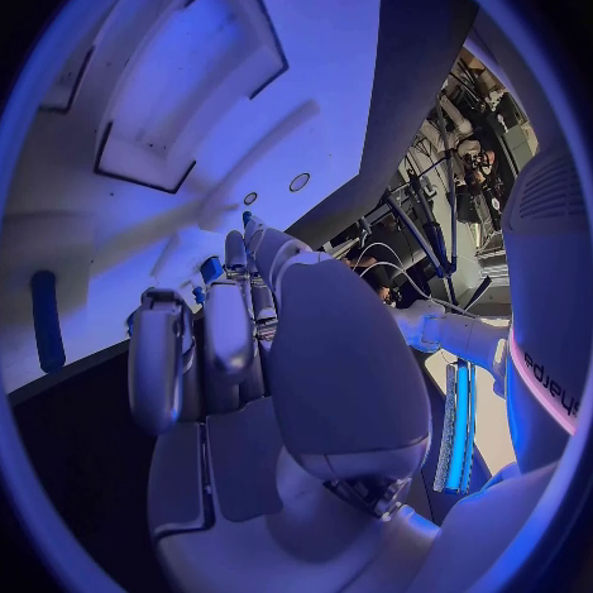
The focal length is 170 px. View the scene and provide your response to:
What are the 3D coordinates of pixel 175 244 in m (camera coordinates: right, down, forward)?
(-0.099, -0.034, 0.116)

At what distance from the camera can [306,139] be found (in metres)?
0.104

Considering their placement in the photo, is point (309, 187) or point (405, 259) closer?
point (309, 187)

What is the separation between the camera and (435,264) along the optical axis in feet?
1.769

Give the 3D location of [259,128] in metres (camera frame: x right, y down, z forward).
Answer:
(-0.020, -0.076, 0.077)

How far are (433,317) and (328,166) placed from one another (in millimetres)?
438

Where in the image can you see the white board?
[221,67]

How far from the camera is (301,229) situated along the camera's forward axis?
1.025 ft

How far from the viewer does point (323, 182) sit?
183mm

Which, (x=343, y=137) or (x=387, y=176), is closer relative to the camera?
(x=343, y=137)

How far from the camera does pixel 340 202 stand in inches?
12.08

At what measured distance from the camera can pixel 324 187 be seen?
7.79 inches

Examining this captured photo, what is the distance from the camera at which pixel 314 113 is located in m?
0.086

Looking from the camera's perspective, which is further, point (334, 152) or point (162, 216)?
point (334, 152)

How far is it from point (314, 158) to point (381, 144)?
0.411 feet

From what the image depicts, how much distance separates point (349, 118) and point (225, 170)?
0.103m

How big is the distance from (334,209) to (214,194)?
0.887 ft

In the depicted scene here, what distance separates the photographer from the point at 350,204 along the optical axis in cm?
35.2
